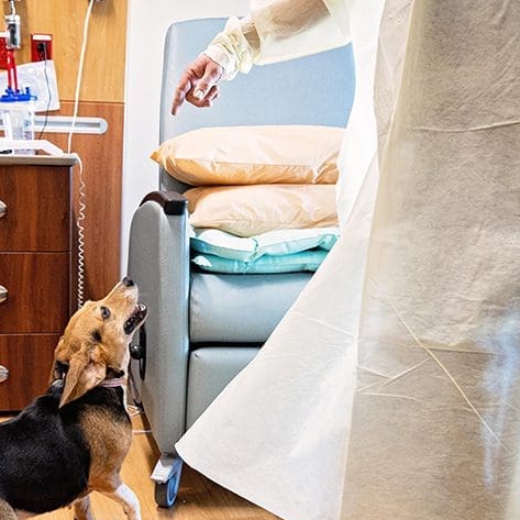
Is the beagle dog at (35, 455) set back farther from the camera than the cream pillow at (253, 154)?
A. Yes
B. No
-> B
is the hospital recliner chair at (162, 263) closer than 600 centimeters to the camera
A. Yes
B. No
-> A
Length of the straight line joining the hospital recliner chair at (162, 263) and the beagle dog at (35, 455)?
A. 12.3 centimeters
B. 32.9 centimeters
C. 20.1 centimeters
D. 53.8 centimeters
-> D
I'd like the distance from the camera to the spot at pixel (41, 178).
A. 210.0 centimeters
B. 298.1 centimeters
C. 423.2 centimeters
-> B
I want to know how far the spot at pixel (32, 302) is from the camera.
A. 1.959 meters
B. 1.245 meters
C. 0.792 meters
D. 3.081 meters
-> D
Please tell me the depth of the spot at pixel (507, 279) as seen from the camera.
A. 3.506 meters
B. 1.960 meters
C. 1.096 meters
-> B
